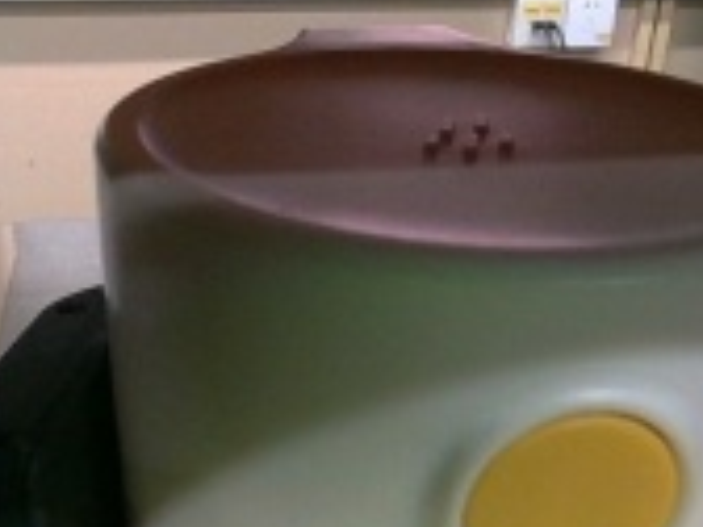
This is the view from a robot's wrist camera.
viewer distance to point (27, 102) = 4 ft
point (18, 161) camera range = 4 ft
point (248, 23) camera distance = 4 ft
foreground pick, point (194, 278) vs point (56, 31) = Point (194, 278)
